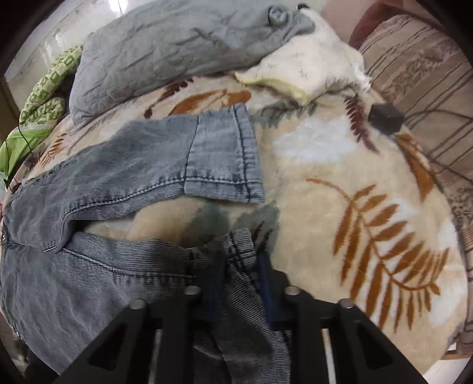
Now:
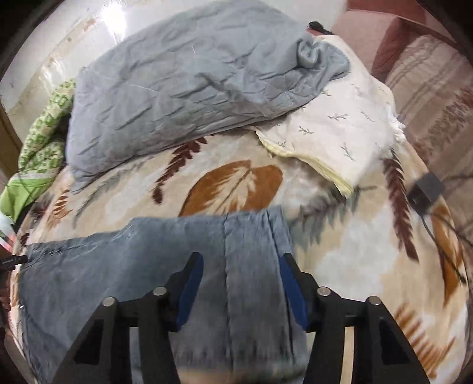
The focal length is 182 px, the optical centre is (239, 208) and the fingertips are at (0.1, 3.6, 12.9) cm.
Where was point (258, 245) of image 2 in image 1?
[224, 123]
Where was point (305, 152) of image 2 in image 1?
[269, 77]
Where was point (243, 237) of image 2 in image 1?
[212, 121]
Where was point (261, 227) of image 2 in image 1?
[227, 113]
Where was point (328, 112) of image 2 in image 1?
[291, 52]
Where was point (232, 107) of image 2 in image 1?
[216, 53]
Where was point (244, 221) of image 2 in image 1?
[214, 112]
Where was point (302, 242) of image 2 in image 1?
[261, 121]
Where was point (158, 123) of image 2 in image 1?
[156, 64]
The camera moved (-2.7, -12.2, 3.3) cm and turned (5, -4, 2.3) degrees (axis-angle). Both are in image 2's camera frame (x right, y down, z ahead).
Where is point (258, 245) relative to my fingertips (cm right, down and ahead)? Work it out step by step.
Match in image 1: (224, 123)
Lens distortion: too large to triangulate
Depth by eye ~ 17.5 cm
Right of the camera = (x - centre x) * depth / focal length = (258 - 239) * 17.5 / 182 = 1.8 cm
Down from the camera = (y - centre y) * depth / focal length = (245 - 208) * 17.5 / 182 = 3.6 cm
From the fingertips = (right, down, depth) - fingertips = (1.8, 3.6, 17.5) - (0.1, 3.6, 12.9) = (1.7, 0.0, 4.6) cm
Would closing now pinch that exact spot? no
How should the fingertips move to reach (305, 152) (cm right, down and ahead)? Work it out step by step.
Match in image 1: (269, 77)
Lens distortion: too large to triangulate
Depth by eye ~ 22.2 cm
Right of the camera ~ 8.7 cm
Down from the camera ~ -7.4 cm
From the fingertips = (right, down, depth) - fingertips = (8.7, -7.4, 22.2) - (0.1, 3.6, 12.9) = (8.6, -11.0, 9.3) cm
Would closing now pinch that exact spot? no
